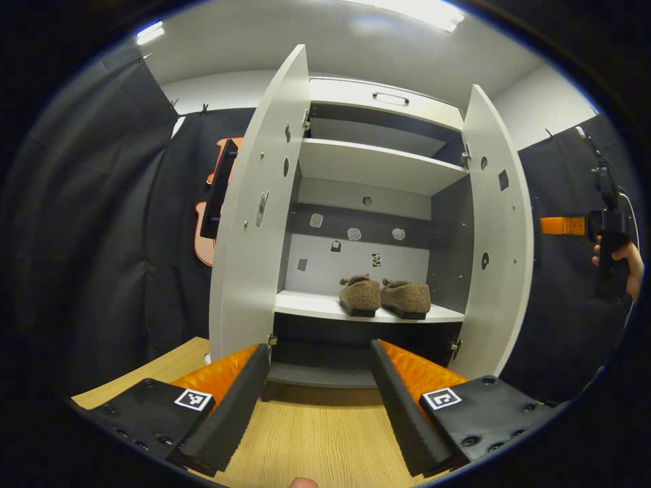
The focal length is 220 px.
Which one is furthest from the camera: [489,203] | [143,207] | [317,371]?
[143,207]

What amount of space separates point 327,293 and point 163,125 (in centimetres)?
129.2

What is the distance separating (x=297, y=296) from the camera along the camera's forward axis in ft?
2.056

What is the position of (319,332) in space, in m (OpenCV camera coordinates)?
(-0.022, 0.371, 0.742)

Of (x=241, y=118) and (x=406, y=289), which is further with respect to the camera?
(x=241, y=118)

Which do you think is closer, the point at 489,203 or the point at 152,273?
the point at 489,203

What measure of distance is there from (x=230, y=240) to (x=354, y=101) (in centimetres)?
59.5

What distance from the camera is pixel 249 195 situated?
0.241 m

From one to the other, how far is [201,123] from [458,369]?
5.611ft

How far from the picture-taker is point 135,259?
69.6 cm

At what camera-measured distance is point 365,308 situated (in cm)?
44.7

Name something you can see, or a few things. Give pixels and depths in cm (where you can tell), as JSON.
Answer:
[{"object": "wooden desk", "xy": [320, 434]}, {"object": "shoe cabinet", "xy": [374, 170], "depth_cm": 62.9}]

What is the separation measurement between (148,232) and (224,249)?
0.917 meters

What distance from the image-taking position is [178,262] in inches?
35.23

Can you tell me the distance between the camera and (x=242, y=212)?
0.228 metres

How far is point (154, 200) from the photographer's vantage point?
0.790 m

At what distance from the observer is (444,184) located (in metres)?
0.635

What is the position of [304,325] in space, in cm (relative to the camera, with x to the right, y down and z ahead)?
(-7.7, 34.0, 74.2)
